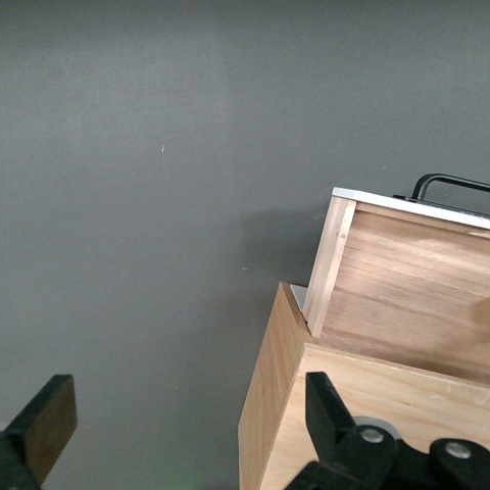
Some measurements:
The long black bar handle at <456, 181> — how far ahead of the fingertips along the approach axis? 9.7 inches
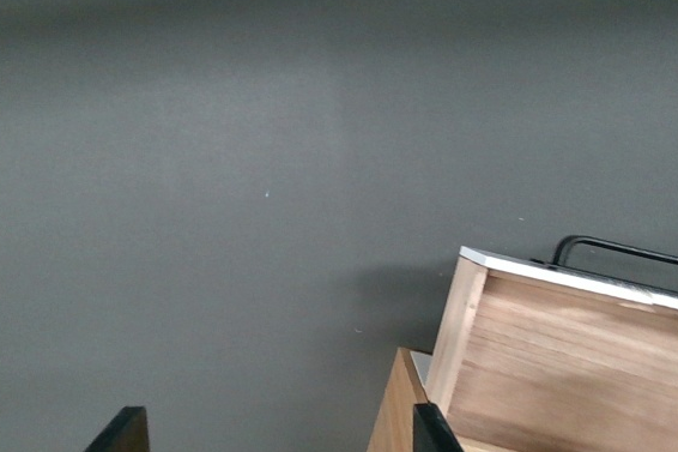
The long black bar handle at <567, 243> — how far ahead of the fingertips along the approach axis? 9.9 inches
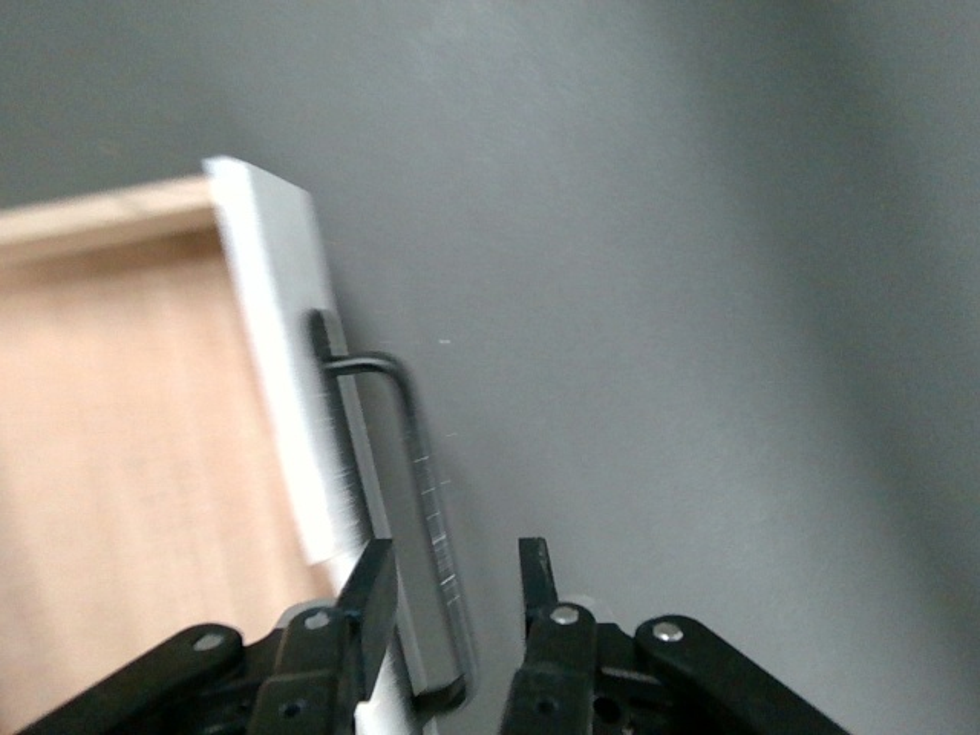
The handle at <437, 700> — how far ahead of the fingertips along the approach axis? 2.8 inches
